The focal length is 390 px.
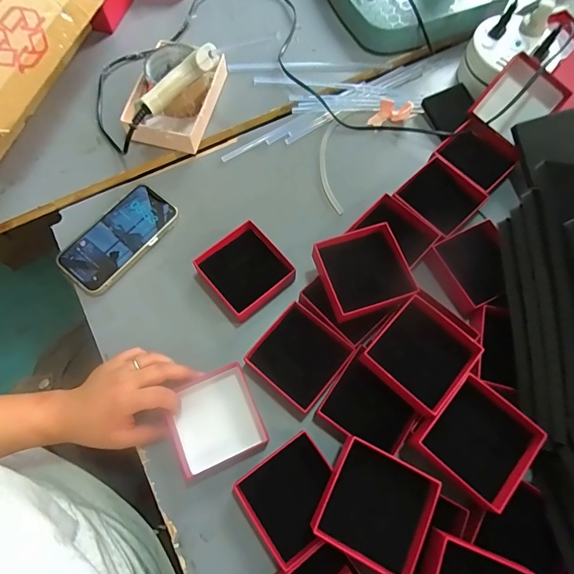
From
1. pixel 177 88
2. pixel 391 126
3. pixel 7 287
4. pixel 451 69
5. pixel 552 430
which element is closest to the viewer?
pixel 552 430

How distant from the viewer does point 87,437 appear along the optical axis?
1.286ft

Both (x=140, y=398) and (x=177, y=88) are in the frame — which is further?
(x=177, y=88)

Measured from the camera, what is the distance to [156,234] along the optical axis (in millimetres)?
481

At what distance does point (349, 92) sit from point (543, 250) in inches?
14.44

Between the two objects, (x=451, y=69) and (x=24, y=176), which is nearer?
(x=24, y=176)

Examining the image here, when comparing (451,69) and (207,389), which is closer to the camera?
(207,389)

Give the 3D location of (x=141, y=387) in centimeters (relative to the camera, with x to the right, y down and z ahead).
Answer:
(-14.7, 10.2, 39.1)

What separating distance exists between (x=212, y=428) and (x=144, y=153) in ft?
1.221

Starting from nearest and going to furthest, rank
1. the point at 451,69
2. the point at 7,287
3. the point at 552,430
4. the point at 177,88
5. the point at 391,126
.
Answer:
the point at 552,430
the point at 177,88
the point at 391,126
the point at 451,69
the point at 7,287

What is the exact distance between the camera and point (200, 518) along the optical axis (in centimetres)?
38.7

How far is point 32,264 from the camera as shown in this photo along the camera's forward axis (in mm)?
1314

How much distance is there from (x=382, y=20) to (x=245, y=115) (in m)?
0.256

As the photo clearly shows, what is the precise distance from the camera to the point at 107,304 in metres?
0.469

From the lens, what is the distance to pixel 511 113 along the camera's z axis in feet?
1.772

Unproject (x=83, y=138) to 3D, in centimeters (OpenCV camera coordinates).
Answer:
(-28.3, -20.7, 53.8)

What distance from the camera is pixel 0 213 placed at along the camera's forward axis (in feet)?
1.615

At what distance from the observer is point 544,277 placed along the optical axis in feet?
1.248

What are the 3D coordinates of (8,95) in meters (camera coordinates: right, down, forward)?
(-0.316, -0.216, 0.438)

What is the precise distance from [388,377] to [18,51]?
552mm

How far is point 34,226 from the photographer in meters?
1.079

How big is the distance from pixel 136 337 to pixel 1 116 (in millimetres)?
290

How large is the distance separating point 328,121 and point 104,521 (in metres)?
0.587
